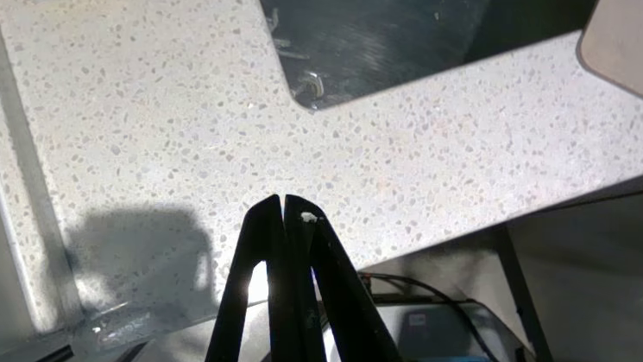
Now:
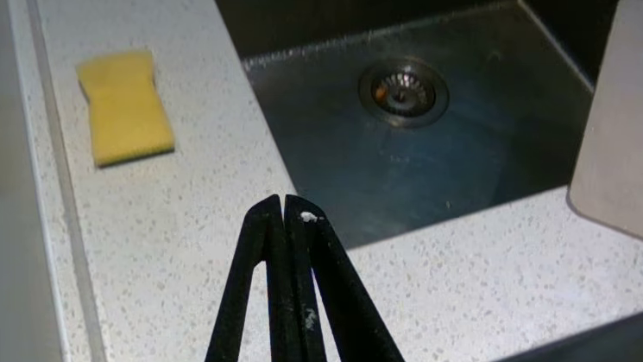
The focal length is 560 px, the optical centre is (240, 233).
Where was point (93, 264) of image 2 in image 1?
[35, 124]
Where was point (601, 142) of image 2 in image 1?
out of view
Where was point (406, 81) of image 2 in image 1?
out of view
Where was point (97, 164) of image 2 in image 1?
out of view
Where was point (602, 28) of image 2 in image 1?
out of view
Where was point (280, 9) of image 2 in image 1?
out of view
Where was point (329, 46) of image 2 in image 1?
out of view
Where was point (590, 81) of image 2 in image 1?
out of view
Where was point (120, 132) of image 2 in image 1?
out of view
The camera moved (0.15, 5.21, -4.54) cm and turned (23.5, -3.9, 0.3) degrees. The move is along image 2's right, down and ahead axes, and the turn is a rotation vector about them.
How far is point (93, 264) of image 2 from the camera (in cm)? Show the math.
Same point in image 1: (35, 124)
Lens distortion: small
Without the rotation = (35, 124) rotated by (-23.5, 3.9, -0.3) degrees = (77, 358)
Disparity in y = 358 - 264 = 94 px
Pixels from centre = 358 - 233 = 125 px
Depth = (focal length × move down - pixels from centre × move ahead) / disparity = (560 × 5.21 - 125 × (-4.54)) / 94 = (2917.6 - (-567.5)) / 94 = 3485.1 / 94 = 37.1 cm
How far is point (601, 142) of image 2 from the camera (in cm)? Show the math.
Same point in image 1: out of view, so can't triangulate
Estimated depth ≈ 41.3 cm
